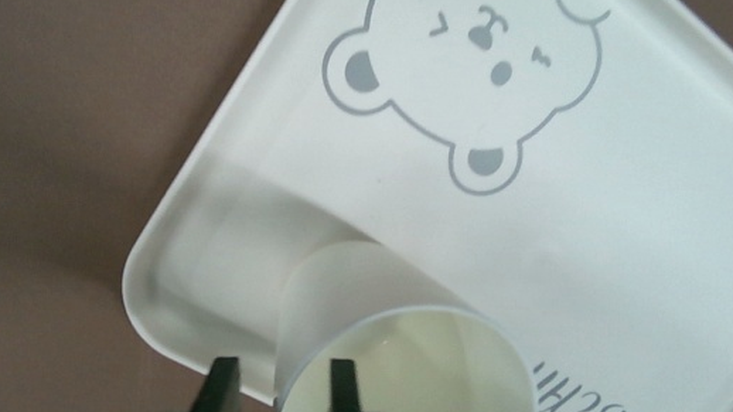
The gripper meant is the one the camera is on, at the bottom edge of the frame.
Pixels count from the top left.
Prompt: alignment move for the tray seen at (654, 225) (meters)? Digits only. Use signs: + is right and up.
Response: [+0.160, +0.045]

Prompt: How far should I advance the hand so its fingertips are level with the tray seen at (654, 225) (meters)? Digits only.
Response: 0.082

